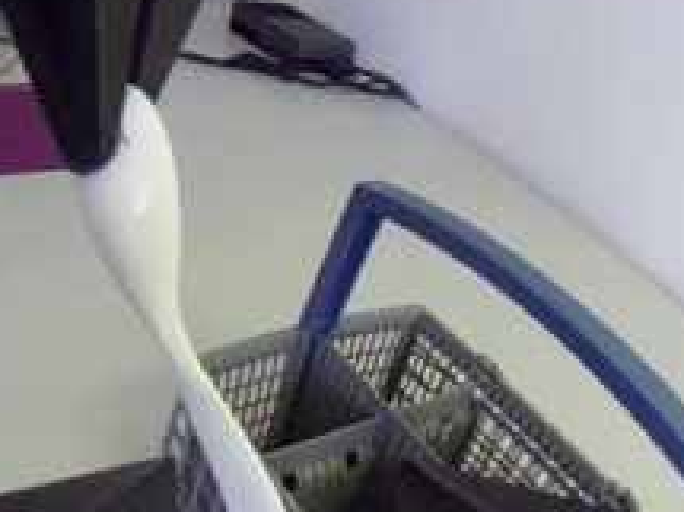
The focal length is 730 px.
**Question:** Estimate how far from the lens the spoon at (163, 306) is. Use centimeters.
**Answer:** Approx. 13.1 centimeters.

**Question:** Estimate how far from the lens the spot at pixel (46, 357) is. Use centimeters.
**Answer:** Approx. 46.4 centimeters.

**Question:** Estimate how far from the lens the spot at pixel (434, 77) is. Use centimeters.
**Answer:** Approx. 109.7 centimeters.

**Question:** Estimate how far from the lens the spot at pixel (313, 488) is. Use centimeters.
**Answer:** Approx. 32.2 centimeters.

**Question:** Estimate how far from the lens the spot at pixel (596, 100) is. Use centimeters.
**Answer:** Approx. 86.3 centimeters.

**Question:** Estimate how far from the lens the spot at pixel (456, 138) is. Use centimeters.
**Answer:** Approx. 105.6 centimeters.

